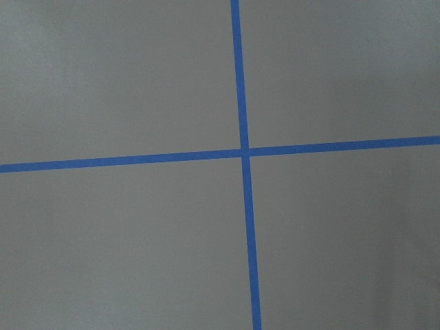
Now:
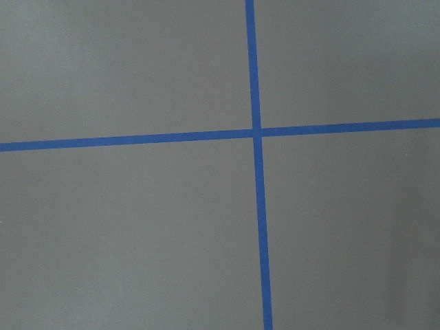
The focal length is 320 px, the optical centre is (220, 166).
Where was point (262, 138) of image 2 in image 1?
[250, 158]
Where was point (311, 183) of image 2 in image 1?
[297, 201]
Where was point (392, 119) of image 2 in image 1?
[375, 138]
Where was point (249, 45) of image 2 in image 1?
[236, 68]
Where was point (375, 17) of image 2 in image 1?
[357, 40]
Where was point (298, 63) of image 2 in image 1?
[284, 85]
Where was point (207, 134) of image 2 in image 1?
[197, 154]
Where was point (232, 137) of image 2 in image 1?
[221, 157]
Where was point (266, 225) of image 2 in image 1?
[255, 242]
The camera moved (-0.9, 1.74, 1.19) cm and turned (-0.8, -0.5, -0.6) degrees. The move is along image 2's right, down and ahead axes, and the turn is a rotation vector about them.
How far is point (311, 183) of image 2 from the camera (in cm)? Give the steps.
Match in image 1: (297, 201)
Lens distortion: small
Without the rotation = (297, 201) rotated by (0.8, 0.5, 0.6) degrees = (299, 197)
Parallax in y = 197 - 183 = 14 px
Pixels from centre = 197 - 166 = 31 px
Depth = (focal length * move down - pixels from centre * move ahead) / parallax = (320 * 1.74 - 31 * 1.19) / 14 = (556.8 - 36.89) / 14 = 519.91 / 14 = 37.1 cm
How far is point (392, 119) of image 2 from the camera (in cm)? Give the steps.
Match in image 1: (375, 138)
Lens distortion: small
Without the rotation = (375, 138) rotated by (0.8, 0.5, 0.6) degrees = (379, 135)
Parallax in y = 135 - 119 = 16 px
Pixels from centre = 135 - 166 = -31 px
Depth = (focal length * move down - pixels from centre * move ahead) / parallax = (320 * 1.74 - (-31) * 1.19) / 16 = (556.8 - (-36.89)) / 16 = 593.69 / 16 = 37.1 cm
